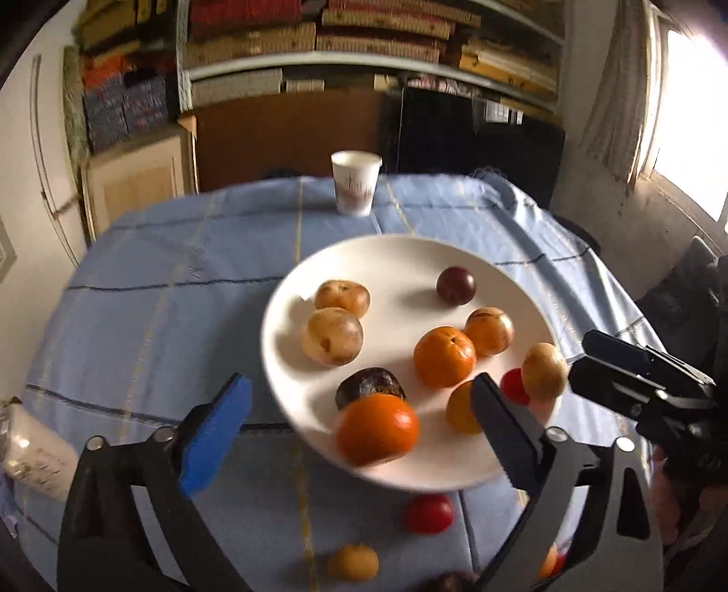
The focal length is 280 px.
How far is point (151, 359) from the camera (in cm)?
20.8
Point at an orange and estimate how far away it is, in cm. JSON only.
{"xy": [443, 356], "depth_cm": 18.6}
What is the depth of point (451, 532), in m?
0.133
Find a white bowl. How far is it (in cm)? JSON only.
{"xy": [398, 268], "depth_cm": 30.2}
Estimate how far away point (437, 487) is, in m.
0.128
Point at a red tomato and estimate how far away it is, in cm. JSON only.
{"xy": [428, 514], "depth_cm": 12.5}
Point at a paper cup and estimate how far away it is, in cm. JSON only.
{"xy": [355, 169], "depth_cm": 35.1}
